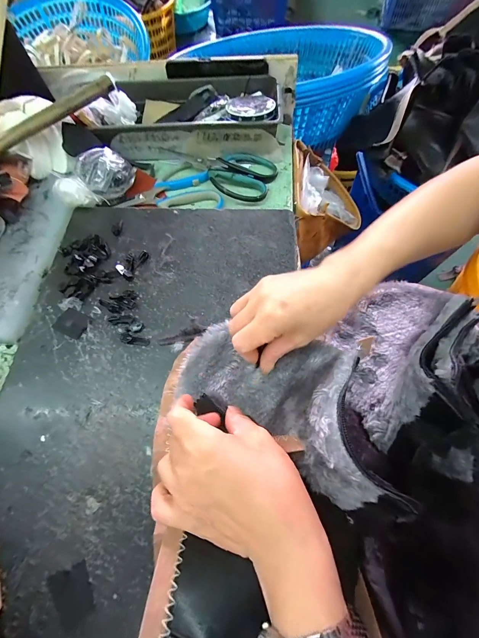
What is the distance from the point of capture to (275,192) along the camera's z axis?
429 millimetres

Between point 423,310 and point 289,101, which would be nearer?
point 423,310

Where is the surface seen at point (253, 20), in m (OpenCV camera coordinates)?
(0.099, -2.125, 2.015)

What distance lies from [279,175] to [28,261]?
1.223 feet

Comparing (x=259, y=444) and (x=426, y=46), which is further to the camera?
(x=426, y=46)

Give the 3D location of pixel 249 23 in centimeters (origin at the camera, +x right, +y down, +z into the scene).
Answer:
(7.6, -213.6, 204.4)

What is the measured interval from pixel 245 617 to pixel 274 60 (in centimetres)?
66.0

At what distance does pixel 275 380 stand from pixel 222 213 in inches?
9.27

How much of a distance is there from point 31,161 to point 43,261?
0.160 meters

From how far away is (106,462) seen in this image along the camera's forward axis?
25.9cm

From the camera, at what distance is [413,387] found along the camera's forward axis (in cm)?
25.5

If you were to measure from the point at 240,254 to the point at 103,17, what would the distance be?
109.4cm

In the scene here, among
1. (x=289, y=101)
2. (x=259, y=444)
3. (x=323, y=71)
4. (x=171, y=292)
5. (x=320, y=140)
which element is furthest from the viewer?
(x=323, y=71)

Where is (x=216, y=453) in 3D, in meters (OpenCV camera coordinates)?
(-0.015, 0.084, 0.176)

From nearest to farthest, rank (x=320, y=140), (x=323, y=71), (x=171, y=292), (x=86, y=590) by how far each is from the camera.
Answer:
1. (x=86, y=590)
2. (x=171, y=292)
3. (x=320, y=140)
4. (x=323, y=71)

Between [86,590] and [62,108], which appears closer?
[86,590]

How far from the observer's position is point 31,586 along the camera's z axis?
0.224m

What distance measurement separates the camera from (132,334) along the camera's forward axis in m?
0.309

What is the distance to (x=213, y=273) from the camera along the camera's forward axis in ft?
1.114

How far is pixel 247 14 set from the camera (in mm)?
2028

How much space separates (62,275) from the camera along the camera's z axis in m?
0.345

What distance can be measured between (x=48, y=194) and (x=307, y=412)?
0.448 metres

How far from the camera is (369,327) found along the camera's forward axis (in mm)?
356
